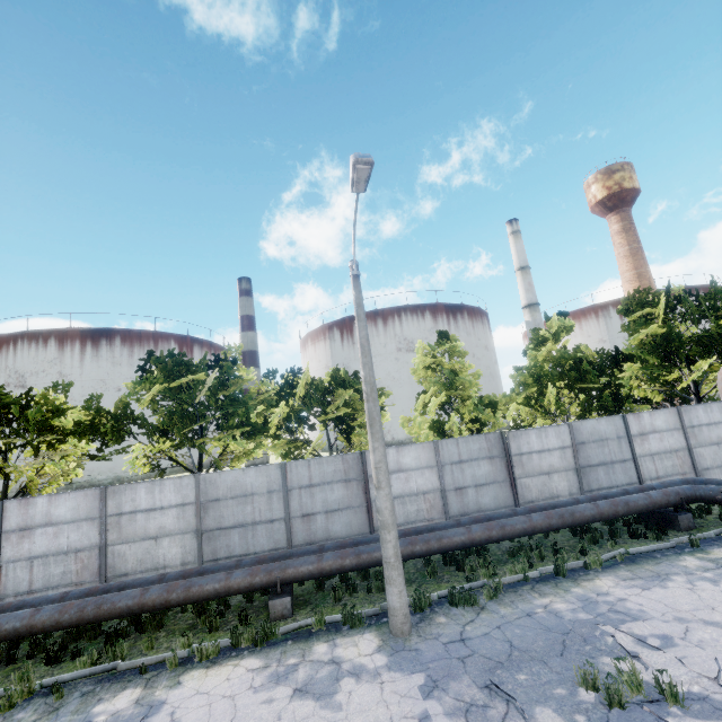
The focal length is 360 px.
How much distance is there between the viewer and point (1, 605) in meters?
9.31

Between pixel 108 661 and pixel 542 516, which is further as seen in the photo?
pixel 542 516

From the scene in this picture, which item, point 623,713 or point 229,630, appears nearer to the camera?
point 623,713

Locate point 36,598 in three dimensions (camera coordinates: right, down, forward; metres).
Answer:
(-8.51, 6.23, 9.48)

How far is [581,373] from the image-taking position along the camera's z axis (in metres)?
18.6

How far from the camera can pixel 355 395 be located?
16.0 meters

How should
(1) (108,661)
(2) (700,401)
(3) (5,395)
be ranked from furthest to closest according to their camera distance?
(2) (700,401), (3) (5,395), (1) (108,661)

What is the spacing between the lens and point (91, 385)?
229ft

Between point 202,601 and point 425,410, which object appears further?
point 425,410

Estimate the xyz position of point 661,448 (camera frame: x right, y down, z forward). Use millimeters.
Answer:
(13045, 3794, 15664)

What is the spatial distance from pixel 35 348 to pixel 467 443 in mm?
85850

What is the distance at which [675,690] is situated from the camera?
5590 millimetres

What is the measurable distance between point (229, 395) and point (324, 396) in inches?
167

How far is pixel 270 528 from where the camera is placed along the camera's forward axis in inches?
488

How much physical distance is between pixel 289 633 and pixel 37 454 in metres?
14.0

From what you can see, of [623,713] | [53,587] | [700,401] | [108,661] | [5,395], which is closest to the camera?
[623,713]

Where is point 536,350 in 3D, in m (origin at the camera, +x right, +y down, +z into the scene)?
(11.95, -0.73, 24.59)

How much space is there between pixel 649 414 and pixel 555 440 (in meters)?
5.00

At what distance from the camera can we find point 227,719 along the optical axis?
6.18 metres

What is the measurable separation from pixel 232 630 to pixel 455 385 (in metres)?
12.0

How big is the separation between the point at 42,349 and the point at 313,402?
79.5 meters

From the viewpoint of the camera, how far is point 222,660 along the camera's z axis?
311 inches

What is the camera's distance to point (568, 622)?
7.69 metres
